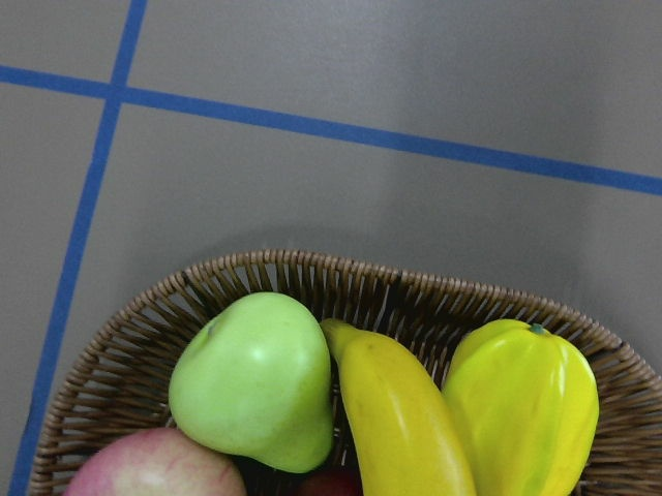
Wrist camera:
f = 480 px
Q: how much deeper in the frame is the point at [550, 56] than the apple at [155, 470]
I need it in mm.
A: about 82 mm
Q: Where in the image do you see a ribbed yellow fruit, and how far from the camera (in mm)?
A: [523, 408], 185 mm
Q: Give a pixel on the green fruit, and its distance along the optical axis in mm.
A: [253, 377], 194 mm
